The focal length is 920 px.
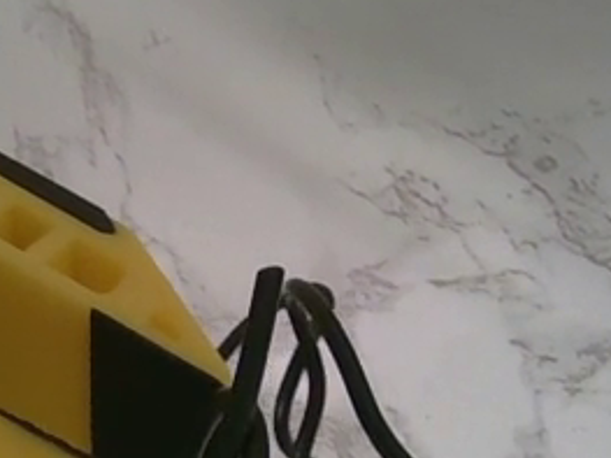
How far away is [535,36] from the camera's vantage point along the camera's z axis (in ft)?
0.803

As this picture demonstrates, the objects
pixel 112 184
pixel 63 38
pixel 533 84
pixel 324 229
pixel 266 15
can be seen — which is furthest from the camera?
pixel 63 38

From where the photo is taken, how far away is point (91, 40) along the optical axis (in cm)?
37.6

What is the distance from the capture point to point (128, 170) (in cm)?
34.7

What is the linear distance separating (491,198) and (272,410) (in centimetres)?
8.8

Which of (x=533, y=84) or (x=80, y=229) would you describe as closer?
(x=80, y=229)

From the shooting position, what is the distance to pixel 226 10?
322mm

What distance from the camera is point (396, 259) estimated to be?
262 millimetres

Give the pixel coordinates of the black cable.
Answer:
[291,447]

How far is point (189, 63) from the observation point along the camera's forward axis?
332 millimetres

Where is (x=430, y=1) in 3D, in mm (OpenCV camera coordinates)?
(33, -61, 267)

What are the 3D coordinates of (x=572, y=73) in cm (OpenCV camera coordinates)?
(6.2, -3.6, 23.7)

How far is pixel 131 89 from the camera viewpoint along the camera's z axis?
35.3 cm

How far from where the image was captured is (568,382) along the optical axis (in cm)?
22.4

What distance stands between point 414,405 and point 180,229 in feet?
0.374

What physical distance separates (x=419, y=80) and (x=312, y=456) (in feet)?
0.364

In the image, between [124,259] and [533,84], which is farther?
[533,84]

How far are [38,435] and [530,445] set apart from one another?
0.161 metres
